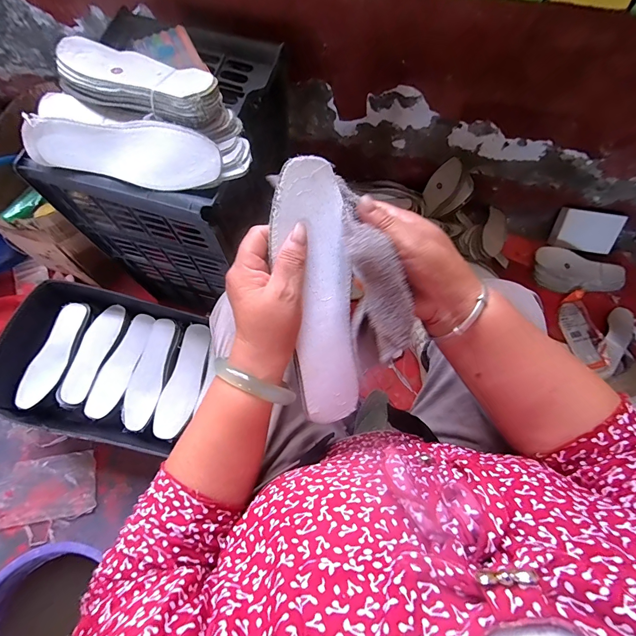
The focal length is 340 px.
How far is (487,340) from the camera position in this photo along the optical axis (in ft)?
0.92

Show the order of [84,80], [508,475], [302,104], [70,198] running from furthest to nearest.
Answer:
[302,104]
[70,198]
[84,80]
[508,475]

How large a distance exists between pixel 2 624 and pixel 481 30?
136.7 centimetres

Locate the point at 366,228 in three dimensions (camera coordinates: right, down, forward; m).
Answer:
(0.037, -0.069, 0.267)

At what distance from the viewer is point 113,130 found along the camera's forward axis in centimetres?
42.3

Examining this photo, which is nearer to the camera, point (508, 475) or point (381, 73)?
point (508, 475)

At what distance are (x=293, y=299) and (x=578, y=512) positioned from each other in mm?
238

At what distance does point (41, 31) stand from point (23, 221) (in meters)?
0.41

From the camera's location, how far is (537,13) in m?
0.58

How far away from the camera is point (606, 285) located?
949mm

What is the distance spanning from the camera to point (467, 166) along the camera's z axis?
88.3 centimetres

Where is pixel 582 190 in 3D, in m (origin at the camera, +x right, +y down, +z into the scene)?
(0.690, -0.332, 0.916)

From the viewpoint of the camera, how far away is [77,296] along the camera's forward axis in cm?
76.4

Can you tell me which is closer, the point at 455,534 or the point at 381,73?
the point at 455,534

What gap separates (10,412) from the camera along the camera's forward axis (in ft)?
2.14

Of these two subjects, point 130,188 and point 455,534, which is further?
point 130,188

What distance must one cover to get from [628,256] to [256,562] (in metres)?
1.23

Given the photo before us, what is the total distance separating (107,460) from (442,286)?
32.83 inches

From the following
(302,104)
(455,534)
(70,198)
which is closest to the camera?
(455,534)

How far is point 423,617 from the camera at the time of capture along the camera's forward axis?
163 millimetres

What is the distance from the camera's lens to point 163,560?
0.24 metres

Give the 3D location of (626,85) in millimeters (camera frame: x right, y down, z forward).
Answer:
(568, -428, 650)

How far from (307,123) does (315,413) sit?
0.75m
